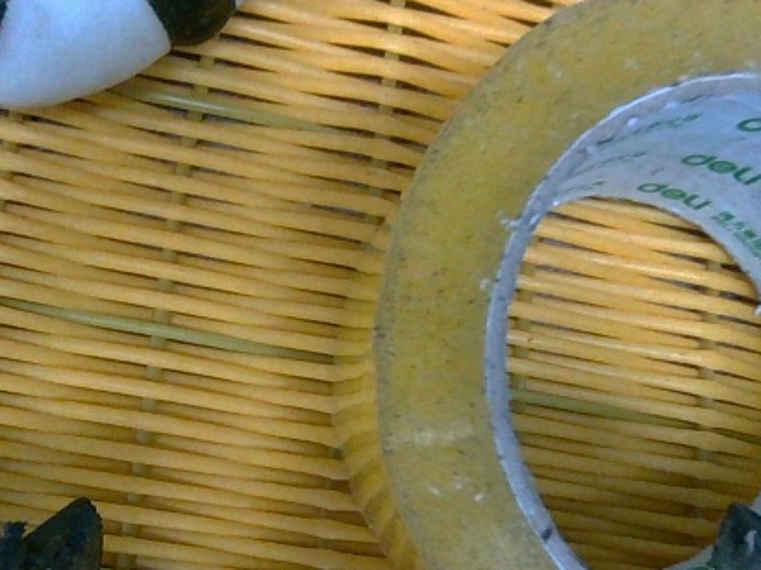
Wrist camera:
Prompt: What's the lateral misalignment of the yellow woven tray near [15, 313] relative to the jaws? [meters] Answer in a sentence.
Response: Measured left/right from the fingertips, the yellow woven tray near [15, 313] sits 0.066m to the left.

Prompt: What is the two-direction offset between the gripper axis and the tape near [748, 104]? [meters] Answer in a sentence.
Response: To line the gripper up with the tape near [748, 104] in its own frame, it should move 0.048m to the right and 0.051m up.

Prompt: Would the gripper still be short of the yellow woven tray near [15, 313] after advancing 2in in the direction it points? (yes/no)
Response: no

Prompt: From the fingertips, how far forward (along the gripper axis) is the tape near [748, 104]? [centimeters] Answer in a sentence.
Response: The along-axis distance from the fingertips to the tape near [748, 104] works out to 3.0cm.

